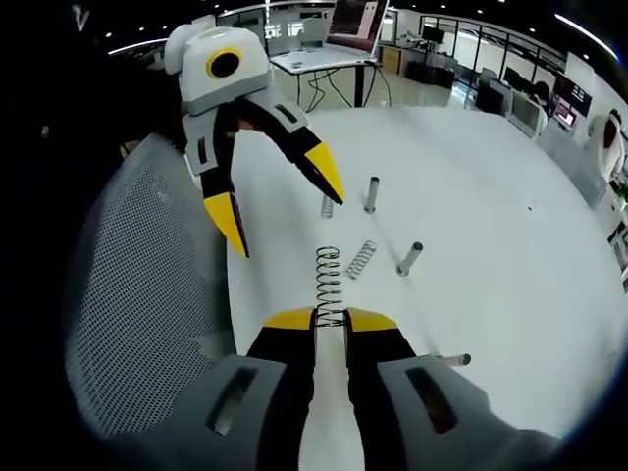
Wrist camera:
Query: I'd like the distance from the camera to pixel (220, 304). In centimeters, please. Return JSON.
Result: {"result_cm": 24.8}
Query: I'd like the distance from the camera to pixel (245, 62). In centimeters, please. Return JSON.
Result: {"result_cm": 11.3}
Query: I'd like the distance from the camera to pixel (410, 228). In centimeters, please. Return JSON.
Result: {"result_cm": 29.4}
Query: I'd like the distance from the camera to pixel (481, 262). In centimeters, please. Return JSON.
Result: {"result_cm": 24.6}
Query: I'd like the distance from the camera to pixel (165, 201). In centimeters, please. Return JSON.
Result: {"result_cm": 22.2}
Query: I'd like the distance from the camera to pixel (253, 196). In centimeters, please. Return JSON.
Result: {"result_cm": 34.7}
